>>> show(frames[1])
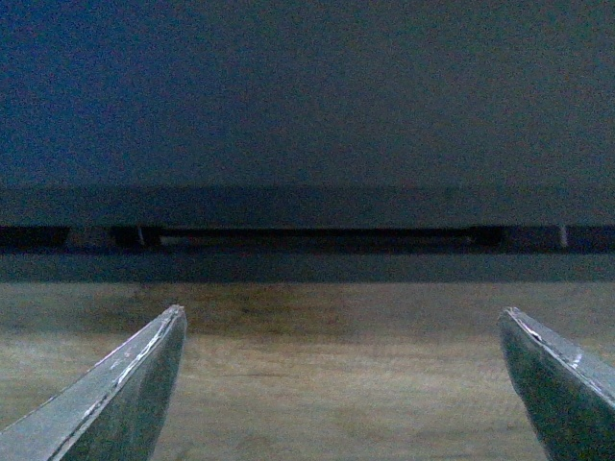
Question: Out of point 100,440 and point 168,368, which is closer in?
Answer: point 100,440

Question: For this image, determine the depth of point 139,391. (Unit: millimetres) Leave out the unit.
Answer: 78

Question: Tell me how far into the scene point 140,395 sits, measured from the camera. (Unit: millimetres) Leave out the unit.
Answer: 78

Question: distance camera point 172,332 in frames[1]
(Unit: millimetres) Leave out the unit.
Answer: 92

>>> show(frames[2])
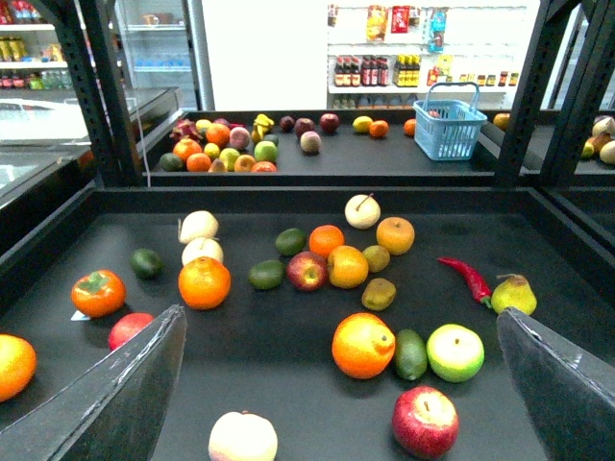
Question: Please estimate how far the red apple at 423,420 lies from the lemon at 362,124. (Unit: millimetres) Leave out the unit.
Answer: 1412

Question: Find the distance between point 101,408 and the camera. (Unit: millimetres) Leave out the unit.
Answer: 66

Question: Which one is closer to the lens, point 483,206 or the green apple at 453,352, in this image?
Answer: green apple at 453,352

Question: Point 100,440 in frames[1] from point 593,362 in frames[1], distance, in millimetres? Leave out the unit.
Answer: 95

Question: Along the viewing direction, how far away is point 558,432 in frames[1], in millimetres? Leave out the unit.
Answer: 81

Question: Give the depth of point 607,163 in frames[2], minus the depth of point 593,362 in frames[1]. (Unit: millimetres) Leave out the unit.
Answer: 1309

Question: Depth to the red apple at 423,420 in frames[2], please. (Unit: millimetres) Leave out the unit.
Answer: 466

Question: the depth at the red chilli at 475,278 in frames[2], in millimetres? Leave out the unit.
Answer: 763

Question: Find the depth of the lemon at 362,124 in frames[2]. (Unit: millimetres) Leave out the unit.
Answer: 1681

